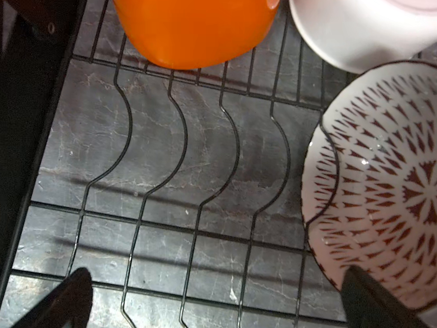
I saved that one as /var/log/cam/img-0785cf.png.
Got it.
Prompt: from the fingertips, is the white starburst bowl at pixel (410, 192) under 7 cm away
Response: nope

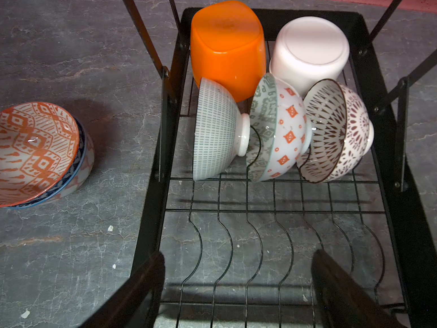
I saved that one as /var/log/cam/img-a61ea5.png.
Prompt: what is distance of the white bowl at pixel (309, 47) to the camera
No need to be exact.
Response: ~26 cm

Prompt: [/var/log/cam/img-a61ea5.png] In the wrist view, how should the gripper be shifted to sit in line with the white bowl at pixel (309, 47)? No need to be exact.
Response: 10 cm to the right, 9 cm up

